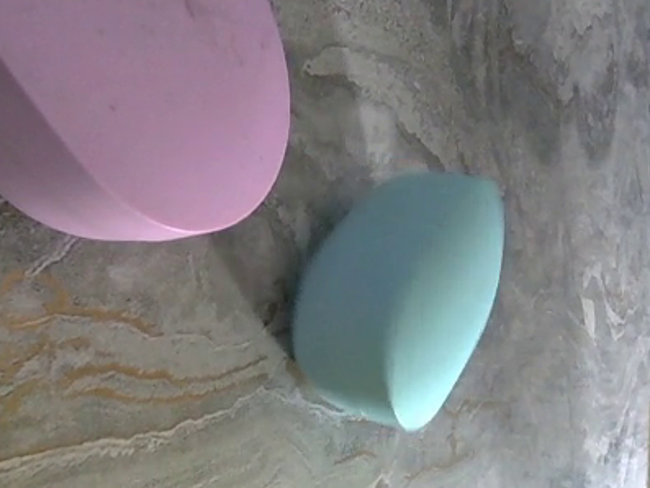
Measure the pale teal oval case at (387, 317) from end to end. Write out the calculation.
Actual size ≈ 5.2 cm
Edge pixels: (356, 413), (437, 172)
Size in pixels = √((437 − 356)² + (413 − 172)²) = 254 px
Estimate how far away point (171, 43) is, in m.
0.069
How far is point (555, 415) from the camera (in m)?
0.297
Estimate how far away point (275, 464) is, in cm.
12.7
